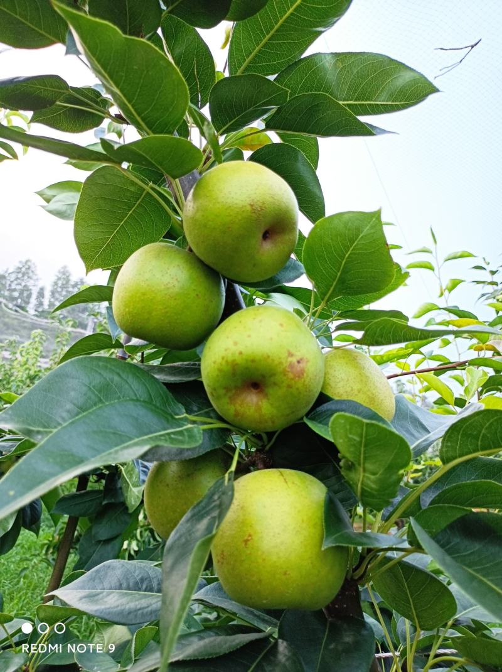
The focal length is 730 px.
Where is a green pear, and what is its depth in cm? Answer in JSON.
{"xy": [277, 543], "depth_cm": 40.6}
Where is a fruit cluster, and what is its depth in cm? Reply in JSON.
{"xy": [247, 383], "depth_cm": 43.5}
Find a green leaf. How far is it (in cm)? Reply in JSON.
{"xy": [357, 81], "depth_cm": 51.3}
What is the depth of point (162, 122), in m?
0.45
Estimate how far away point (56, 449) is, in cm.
35.3
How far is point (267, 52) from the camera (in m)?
0.52
